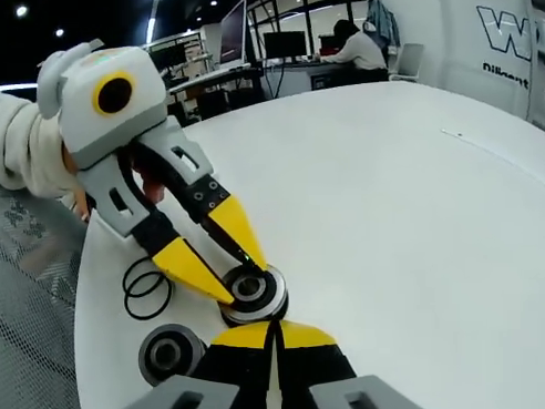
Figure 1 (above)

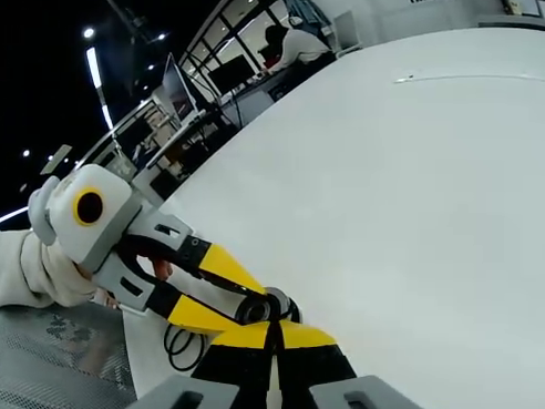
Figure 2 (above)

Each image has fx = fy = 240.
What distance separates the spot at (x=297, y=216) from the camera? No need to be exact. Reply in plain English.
The camera is 0.22 m from the spot at (x=297, y=216).
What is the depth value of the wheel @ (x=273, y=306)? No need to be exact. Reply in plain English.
It's 0.13 m away.
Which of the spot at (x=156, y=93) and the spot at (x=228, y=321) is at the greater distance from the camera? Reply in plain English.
The spot at (x=156, y=93) is further.
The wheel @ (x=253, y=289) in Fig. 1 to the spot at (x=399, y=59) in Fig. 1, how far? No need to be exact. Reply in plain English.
I'd say 2.50 m.
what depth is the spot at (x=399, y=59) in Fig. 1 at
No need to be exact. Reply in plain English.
It's 1.72 m away.
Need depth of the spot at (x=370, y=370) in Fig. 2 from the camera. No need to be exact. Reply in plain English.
Looks like 0.09 m.
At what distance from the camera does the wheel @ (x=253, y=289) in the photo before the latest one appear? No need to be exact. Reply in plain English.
The wheel @ (x=253, y=289) in the photo before the latest one sits about 0.13 m away.
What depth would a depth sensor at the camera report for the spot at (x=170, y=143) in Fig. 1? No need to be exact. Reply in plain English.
Roughly 0.15 m.
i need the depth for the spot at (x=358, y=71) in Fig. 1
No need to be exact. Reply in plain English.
It's about 1.71 m away.
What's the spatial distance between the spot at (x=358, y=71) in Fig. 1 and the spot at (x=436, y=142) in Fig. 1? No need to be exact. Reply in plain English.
Just about 1.84 m.
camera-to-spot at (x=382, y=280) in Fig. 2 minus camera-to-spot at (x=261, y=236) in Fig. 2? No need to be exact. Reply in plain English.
Around -0.10 m, I think.
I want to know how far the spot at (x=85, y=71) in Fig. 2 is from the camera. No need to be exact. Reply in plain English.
Close to 2.18 m.
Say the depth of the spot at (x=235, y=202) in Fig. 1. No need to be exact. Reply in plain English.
I'd say 0.14 m.
